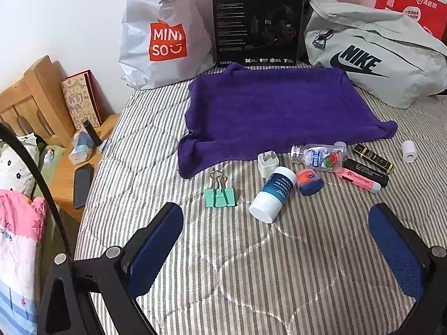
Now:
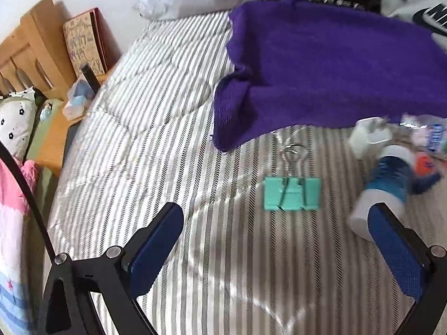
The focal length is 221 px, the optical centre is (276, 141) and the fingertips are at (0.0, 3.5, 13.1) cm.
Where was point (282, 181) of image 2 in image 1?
[213, 191]
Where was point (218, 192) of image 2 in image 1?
[183, 200]
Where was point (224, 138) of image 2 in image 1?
[185, 172]
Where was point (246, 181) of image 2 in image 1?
[198, 193]
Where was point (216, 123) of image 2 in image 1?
[179, 164]
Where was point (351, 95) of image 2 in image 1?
[267, 138]
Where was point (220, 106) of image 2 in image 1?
[181, 154]
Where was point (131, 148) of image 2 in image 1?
[134, 180]
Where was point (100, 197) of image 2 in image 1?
[117, 209]
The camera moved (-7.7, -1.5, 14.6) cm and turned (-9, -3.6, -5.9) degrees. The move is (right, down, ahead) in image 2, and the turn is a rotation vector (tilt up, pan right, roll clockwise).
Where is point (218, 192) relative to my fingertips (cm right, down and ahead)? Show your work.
Match in image 1: (183, 200)
Lens distortion: too large to triangulate
Depth: about 16.9 cm
Right of the camera: about -4.6 cm
Down from the camera: about 4.1 cm
Offset = (right, down, depth) - fingertips = (-4.6, 4.1, 16.9) - (0.0, 3.5, 13.1) = (-4.6, 0.6, 3.8) cm
Would closing now pinch that exact spot? no
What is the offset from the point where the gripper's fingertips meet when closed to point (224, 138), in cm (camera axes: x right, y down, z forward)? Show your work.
Match in image 1: (185, 172)
Lens distortion: too large to triangulate
Depth: about 17.6 cm
Right of the camera = (x - centre x) * depth / focal length = (224 - 276) * 17.6 / 221 = -4.1 cm
Down from the camera = (y - centre y) * depth / focal length = (138 - 141) * 17.6 / 221 = -0.2 cm
Offset = (right, down, depth) - fingertips = (-4.1, -0.2, 17.6) - (0.0, 3.5, 13.1) = (-4.1, -3.7, 4.5) cm
Would closing now pinch that exact spot? no
